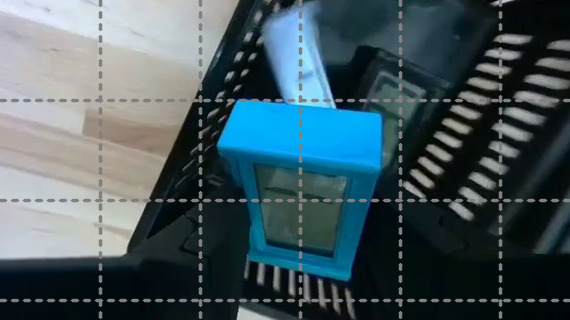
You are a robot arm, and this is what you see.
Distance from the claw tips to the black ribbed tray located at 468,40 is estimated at 10.3 centimeters.
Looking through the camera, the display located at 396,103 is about 15.4 centimeters away.
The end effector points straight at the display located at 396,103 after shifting 4.3 centimeters right and 1.4 centimeters up.
